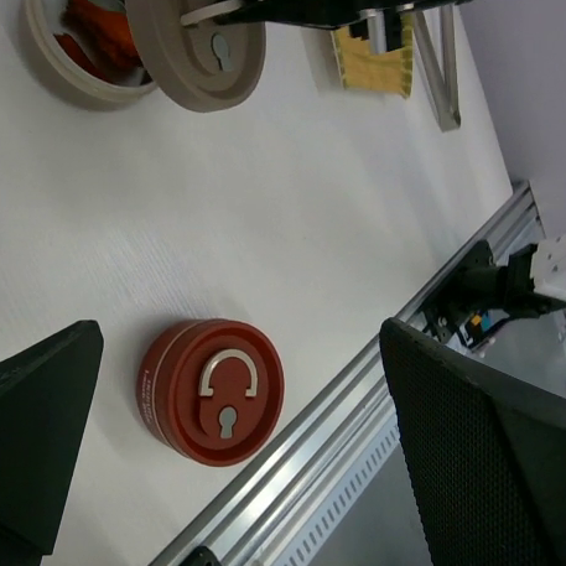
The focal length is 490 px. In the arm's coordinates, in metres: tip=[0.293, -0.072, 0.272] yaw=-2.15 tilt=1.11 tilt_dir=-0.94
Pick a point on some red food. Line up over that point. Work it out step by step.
Red food: pixel (95, 37)
Where the gripper would land: (38, 330)
Error right in the picture: about 0.027 m
Error up in the picture: about 0.235 m
Picture right, in the arm's axes = (cos(yaw), sin(yaw)) = (cos(-2.15), sin(-2.15)) = (-0.547, -0.837)
Picture up, in the arm's axes = (-sin(yaw), cos(yaw)) = (0.837, -0.547)
Move = error right * picture right + error up * picture up = 0.027 * (-0.547, -0.837) + 0.235 * (0.837, -0.547) = (0.182, -0.151) m
New position = tip + move = (0.293, -0.072) + (0.182, -0.151) = (0.475, -0.223) m
Length of the move = sqrt(0.182^2 + (-0.151)^2) = 0.236 m
Already lined up (within 0.02 m)? 0.236 >= 0.02, so no
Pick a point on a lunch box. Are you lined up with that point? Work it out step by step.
Lunch box: pixel (34, 32)
Where the gripper would land: (38, 330)
Error right in the picture: about -0.026 m
Error up in the picture: about 0.204 m
Picture right, in the arm's axes = (cos(yaw), sin(yaw)) = (cos(-2.15), sin(-2.15)) = (-0.547, -0.837)
Picture up, in the arm's axes = (-sin(yaw), cos(yaw)) = (0.837, -0.547)
Move = error right * picture right + error up * picture up = -0.026 * (-0.547, -0.837) + 0.204 * (0.837, -0.547) = (0.185, -0.090) m
New position = tip + move = (0.293, -0.072) + (0.185, -0.090) = (0.478, -0.162) m
Length of the move = sqrt(0.185^2 + (-0.090)^2) = 0.206 m
Lined up (within 0.02 m)? 0.206 >= 0.02, so no
